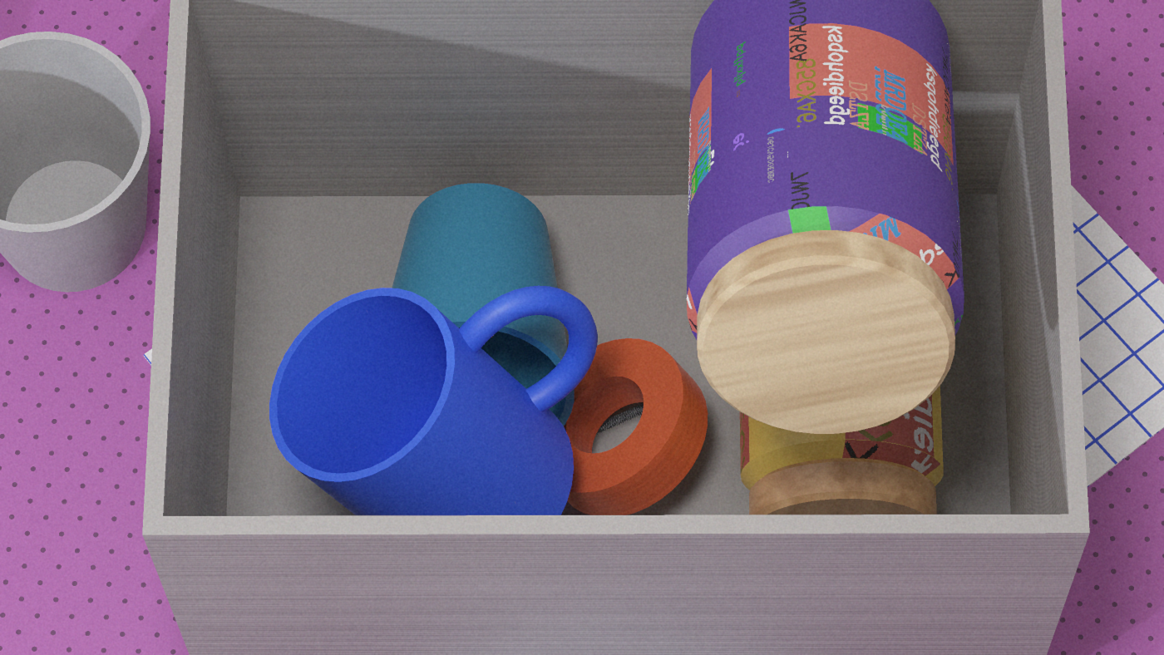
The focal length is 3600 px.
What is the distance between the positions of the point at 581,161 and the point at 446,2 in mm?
135

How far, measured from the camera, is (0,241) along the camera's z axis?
1.305m

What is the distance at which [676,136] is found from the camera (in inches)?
51.93

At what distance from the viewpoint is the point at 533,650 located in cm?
125.4

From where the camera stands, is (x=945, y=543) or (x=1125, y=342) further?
(x=1125, y=342)

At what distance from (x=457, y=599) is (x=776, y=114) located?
0.649ft

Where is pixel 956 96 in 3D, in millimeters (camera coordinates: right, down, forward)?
(134, -83, 1288)

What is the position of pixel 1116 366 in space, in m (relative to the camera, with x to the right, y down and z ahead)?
(0.199, 0.015, 1.341)

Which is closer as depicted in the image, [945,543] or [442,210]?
[945,543]

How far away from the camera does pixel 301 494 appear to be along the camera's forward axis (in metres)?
1.323

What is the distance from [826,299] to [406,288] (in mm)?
219

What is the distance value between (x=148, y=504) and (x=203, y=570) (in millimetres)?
40

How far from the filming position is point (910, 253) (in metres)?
1.115

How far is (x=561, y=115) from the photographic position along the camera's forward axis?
1302 mm

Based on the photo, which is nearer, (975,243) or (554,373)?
(554,373)

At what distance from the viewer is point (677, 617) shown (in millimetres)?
1219

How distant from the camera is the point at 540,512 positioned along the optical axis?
124.7 cm

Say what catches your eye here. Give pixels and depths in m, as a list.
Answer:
- jar (823, 209): 1.112 m
- cup (71, 160): 1.377 m
